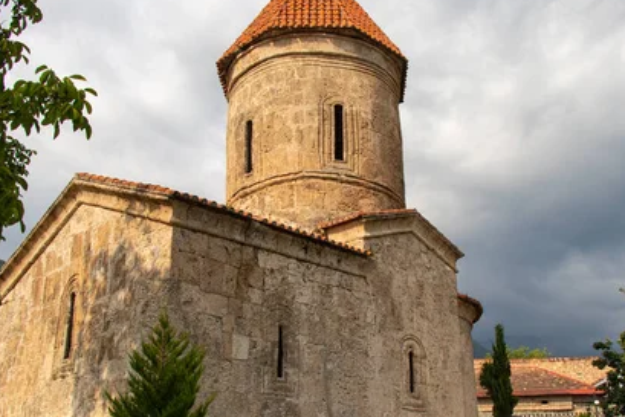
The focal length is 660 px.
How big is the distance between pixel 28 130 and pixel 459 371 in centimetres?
771

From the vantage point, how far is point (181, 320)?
7386 mm

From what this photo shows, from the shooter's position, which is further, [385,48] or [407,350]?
[385,48]

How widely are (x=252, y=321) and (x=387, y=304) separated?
2447mm

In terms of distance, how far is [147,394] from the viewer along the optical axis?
5386 millimetres

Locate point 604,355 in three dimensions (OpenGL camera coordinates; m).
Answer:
(8.16, -4.09, -17.91)

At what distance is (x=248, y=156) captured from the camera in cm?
1232

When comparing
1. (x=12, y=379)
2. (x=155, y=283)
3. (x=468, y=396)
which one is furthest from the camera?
(x=468, y=396)

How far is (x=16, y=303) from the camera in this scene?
10102 millimetres

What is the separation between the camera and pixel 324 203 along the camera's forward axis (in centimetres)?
1133

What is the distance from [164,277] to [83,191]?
7.22ft

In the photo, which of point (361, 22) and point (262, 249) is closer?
point (262, 249)

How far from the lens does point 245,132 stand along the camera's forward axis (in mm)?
12421

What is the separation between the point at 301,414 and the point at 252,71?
6.81 m

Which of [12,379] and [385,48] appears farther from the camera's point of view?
[385,48]

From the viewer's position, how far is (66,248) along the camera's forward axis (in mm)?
9135

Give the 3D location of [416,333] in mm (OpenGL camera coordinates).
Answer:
(1584, -1909, -9972)

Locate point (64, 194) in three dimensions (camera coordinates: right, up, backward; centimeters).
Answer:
(-332, 18, -923)

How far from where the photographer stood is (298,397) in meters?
8.18

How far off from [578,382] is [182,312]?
24.2 m

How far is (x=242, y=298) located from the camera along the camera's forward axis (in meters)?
8.06

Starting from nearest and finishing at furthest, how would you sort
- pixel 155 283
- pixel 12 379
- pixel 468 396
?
pixel 155 283
pixel 12 379
pixel 468 396

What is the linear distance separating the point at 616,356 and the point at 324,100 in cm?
1157
